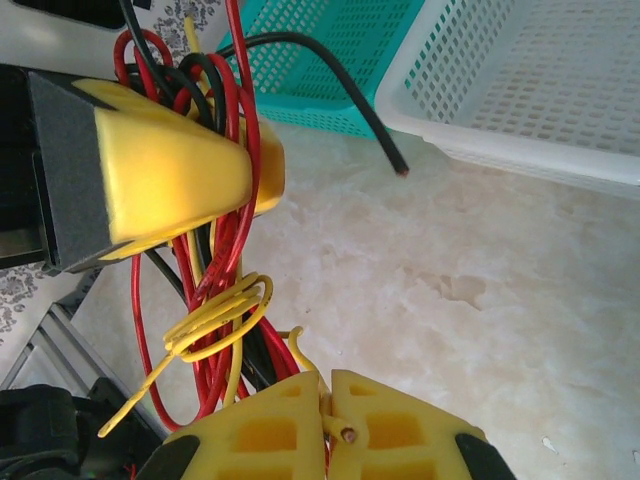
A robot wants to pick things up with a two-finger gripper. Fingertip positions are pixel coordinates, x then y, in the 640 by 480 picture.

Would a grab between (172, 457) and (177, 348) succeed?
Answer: Yes

